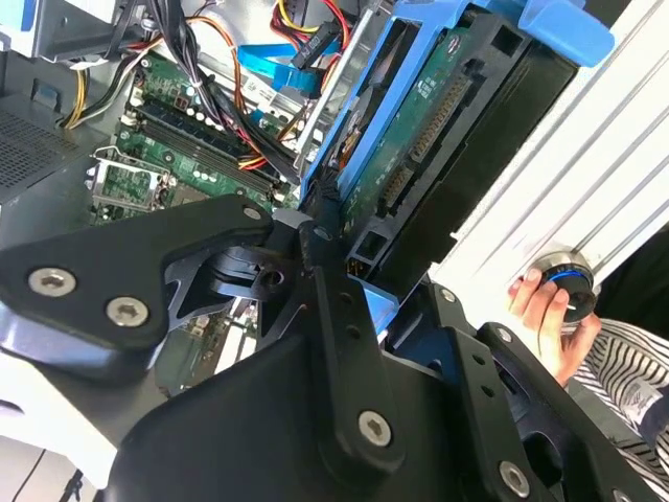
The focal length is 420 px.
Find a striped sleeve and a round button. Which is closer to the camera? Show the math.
Striped sleeve: at (627, 388), depth: about 65.8 cm
Round button: at (570, 280), depth: about 44.0 cm
Compare the depths: 44.0 < 65.8
Answer: round button
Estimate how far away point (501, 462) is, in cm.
6.7
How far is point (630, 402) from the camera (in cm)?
64.9
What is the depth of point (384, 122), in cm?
12.8
